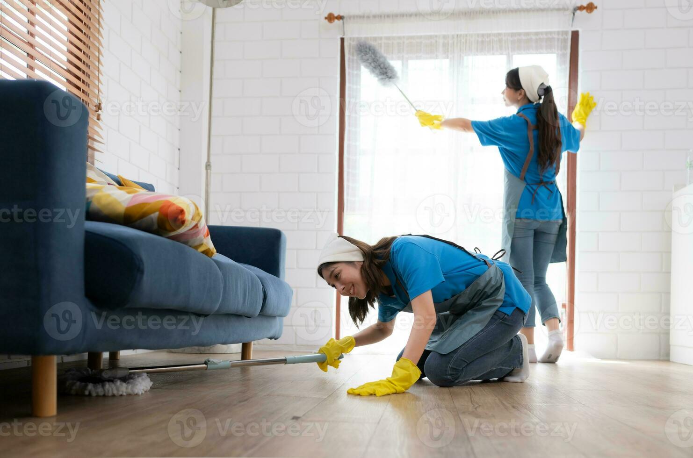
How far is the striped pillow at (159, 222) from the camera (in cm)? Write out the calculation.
Endpoints: (87, 193), (209, 231)
True size ≈ 32.6 cm
Size in pixels = √((209 − 87)² + (231 − 193)²) = 128 px
Focal length ≈ 630 px
Depth = focal length × true size / size in pixels = 630 × 32.6 / 128 = 160.5 cm
